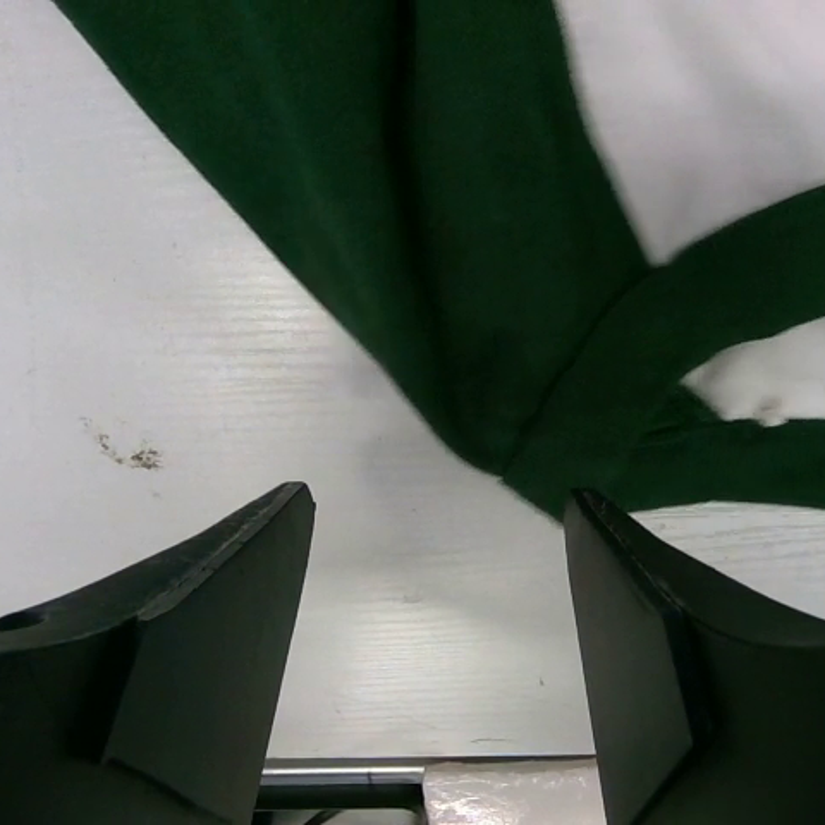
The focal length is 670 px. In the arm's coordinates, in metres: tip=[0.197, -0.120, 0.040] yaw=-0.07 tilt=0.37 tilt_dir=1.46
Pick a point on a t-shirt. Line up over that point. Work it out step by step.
T-shirt: pixel (666, 250)
Spot straight below the gripper: (436, 438)
Offset right in the picture ≈ 0.051 m
Offset up in the picture ≈ 0.049 m
Picture right, in the arm's axes = (cos(yaw), sin(yaw)) = (cos(-0.07), sin(-0.07)) = (0.998, -0.070)
Picture up, in the arm's axes = (-sin(yaw), cos(yaw)) = (0.070, 0.998)
Move = offset right × picture right + offset up × picture up = 0.051 × (0.998, -0.070) + 0.049 × (0.070, 0.998) = (0.054, 0.045) m
New position = tip + move = (0.197, -0.120) + (0.054, 0.045) = (0.251, -0.075) m
Length of the move = √(0.054² + 0.045²) = 0.070 m
Already lined up (within 0.02 m)? 0.070 ≥ 0.02, so no
